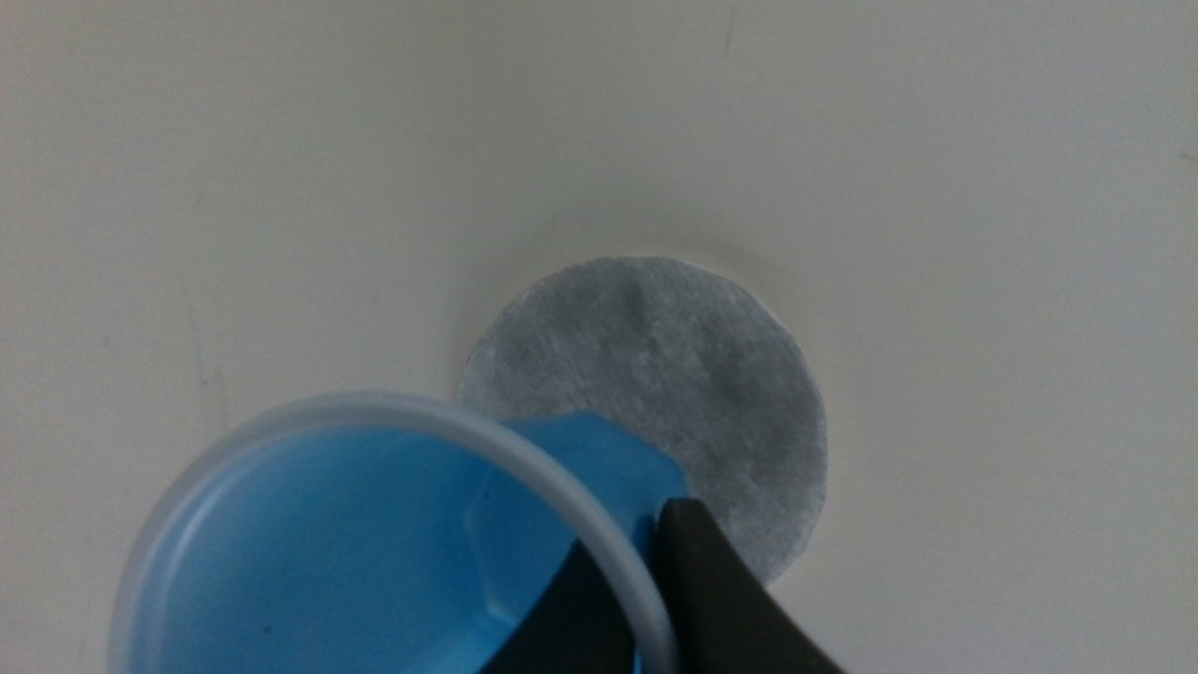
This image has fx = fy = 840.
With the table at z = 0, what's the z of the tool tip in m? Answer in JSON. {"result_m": 0.078}
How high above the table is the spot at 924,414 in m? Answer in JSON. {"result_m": 0.000}
